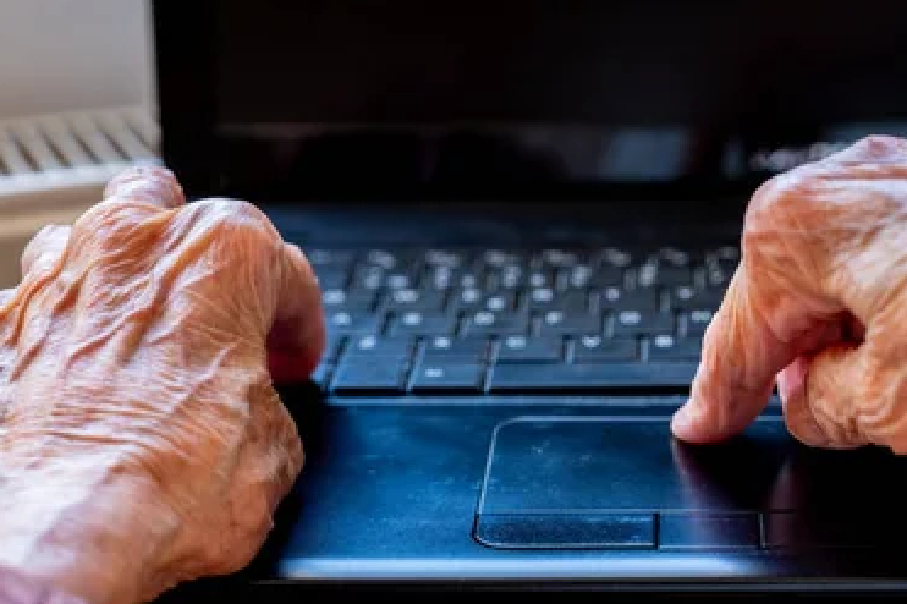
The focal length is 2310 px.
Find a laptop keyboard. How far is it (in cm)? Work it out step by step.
Pixel: (517, 319)
Opposite edges: (331, 324), (712, 314)
Size in the image = √((712 - 331)² + (324 - 314)²) = 381 px
Physical size ≈ 16.3 cm
Depth = focal length · physical size / size in the image = 2310 · 16.3 / 381 = 98.8 cm
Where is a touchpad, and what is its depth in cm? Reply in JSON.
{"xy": [693, 490], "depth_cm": 84.7}
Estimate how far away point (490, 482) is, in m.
0.852
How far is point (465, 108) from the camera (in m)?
1.072
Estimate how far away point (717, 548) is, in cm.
80.7
